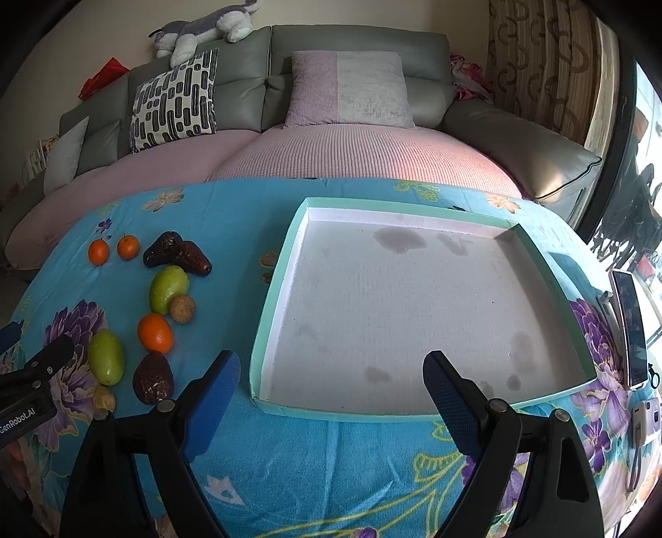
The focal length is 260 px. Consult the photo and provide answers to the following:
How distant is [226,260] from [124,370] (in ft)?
0.52

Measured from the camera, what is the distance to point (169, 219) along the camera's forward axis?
31.8 cm

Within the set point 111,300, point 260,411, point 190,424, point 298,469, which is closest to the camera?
point 190,424

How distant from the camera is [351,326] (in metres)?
0.20

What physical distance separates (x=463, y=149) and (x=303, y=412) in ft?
2.28

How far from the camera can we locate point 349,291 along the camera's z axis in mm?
225

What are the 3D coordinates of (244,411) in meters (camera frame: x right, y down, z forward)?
(-0.059, 0.087, 0.152)

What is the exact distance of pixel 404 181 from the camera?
386 mm

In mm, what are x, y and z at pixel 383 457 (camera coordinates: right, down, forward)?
(34, 110, 132)

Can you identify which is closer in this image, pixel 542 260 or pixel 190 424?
pixel 190 424

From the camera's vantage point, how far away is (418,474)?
12.1 centimetres

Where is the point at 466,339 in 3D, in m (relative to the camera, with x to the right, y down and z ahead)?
(0.116, 0.046, 0.188)

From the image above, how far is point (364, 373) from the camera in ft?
0.57

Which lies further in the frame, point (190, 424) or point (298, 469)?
point (298, 469)

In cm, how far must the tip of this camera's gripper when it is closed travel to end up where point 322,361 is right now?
5.4

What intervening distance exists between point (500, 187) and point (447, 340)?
46.2 centimetres

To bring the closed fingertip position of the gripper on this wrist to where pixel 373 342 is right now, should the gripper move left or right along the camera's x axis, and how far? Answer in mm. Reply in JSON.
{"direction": "right", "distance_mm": 33}

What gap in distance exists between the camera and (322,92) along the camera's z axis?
0.61 metres

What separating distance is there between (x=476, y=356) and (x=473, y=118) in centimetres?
86.1

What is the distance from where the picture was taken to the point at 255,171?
45.6 cm

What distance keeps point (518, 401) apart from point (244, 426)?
0.21 meters

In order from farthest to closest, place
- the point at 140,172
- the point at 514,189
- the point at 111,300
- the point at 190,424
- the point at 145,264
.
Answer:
1. the point at 140,172
2. the point at 514,189
3. the point at 145,264
4. the point at 111,300
5. the point at 190,424

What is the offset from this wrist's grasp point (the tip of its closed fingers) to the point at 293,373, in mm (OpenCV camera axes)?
(-27, 27, 44)

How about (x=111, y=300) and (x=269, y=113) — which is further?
(x=269, y=113)

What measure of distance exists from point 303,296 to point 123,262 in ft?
0.86

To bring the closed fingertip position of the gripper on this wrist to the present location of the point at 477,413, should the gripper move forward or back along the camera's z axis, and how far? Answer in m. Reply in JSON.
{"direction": "back", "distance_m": 0.066}

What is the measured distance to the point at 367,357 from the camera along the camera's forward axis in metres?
0.18
